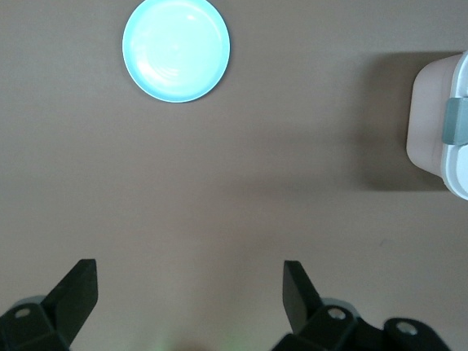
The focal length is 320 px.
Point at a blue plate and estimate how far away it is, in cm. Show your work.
Pixel: (175, 43)
Edge pixels: (122, 46), (229, 46)
Span in the image = 229 - 122 = 107 px
True span ≈ 18.6 cm
Distance from the camera = focal length · true span / span in the image = 320 · 18.6 / 107 = 55.6 cm
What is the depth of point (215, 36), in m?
0.550
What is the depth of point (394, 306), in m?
0.660
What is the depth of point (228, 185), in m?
0.610
